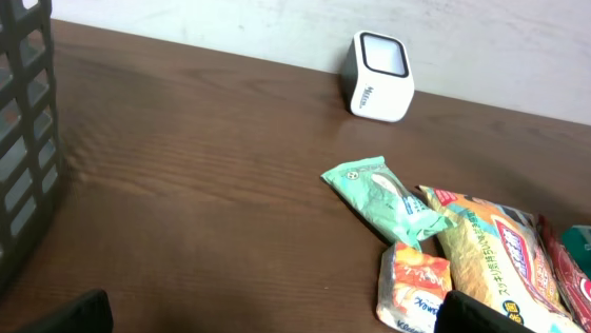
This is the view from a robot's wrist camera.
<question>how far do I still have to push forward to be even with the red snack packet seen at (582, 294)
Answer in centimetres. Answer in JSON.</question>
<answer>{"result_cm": 16.0}</answer>
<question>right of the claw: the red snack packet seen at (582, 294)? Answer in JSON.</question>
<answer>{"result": true}</answer>
